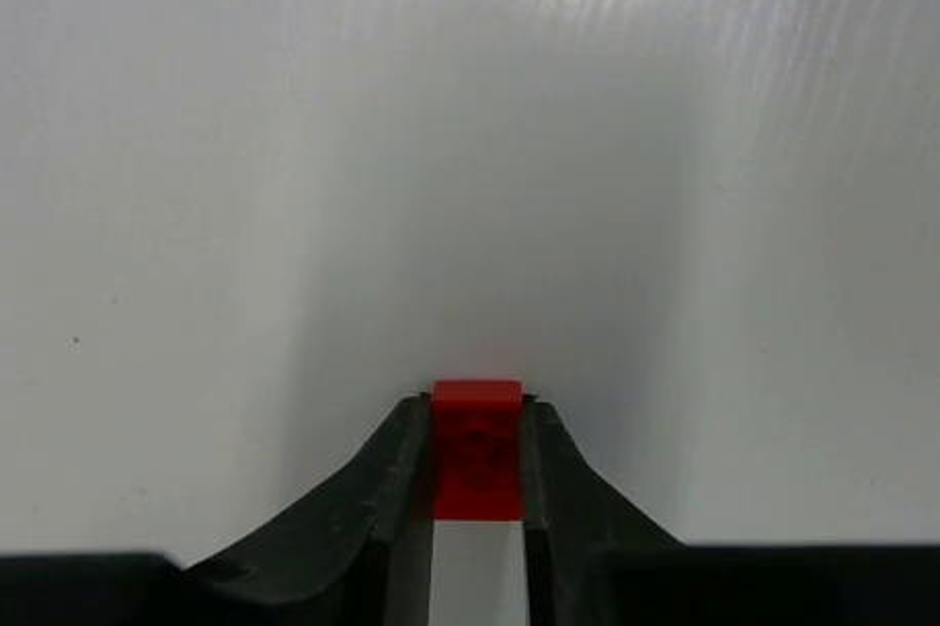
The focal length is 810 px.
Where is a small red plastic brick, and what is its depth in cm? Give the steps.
Position in the image: (475, 413)
Edge pixels: (477, 380), (477, 518)
Span in the image = 518 − 380 = 138 px
Real span ≈ 2.5 cm
Distance = focal length × real span ÷ span in the image = 810 × 2.5 ÷ 138 = 14.7 cm
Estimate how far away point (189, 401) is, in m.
0.153
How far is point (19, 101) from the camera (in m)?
0.138
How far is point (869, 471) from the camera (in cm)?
15.0
